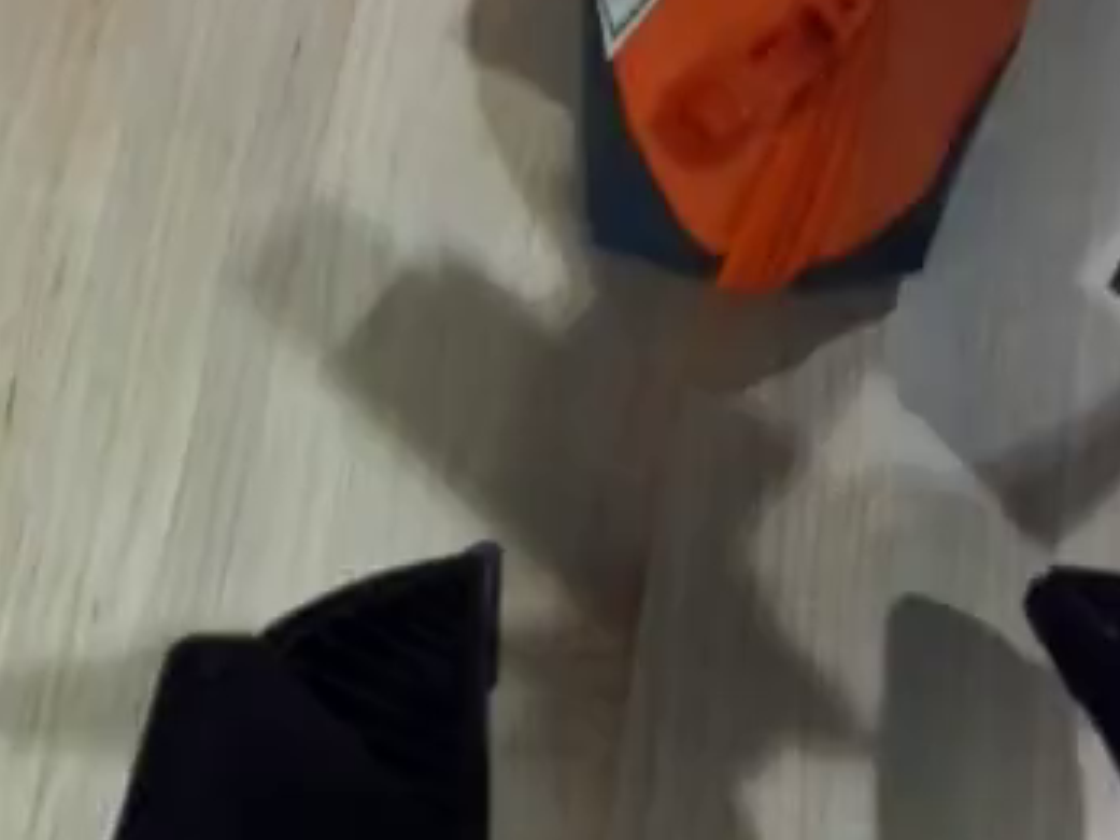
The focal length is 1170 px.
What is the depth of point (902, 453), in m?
0.269
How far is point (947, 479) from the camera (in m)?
0.268
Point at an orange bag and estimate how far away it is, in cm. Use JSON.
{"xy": [792, 59], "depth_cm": 19.8}
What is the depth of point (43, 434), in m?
0.257
